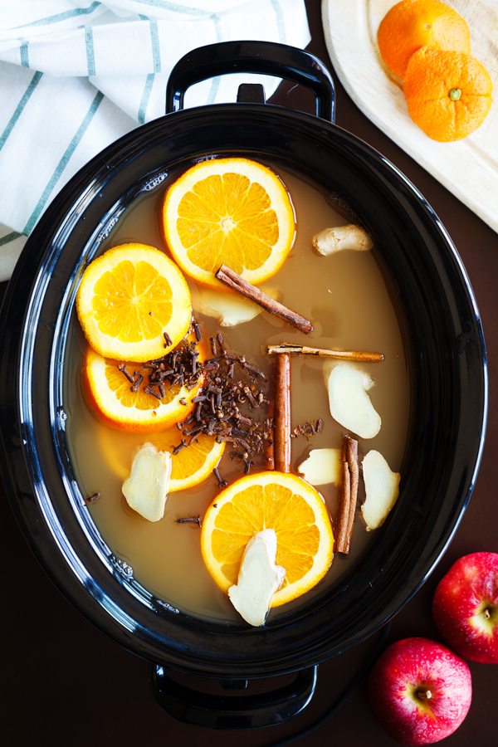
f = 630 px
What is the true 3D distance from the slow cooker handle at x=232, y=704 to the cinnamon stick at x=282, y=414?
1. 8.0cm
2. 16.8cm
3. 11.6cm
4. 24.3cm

2

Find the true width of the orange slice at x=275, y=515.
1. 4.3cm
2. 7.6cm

2

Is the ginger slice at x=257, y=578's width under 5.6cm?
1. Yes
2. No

1

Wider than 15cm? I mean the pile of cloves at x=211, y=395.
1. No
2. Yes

1

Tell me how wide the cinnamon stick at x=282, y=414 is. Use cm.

0.9cm

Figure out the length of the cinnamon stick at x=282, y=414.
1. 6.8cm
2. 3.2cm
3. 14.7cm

1

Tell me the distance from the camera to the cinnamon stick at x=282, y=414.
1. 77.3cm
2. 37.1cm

2

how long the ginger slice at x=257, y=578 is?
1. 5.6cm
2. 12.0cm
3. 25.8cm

1

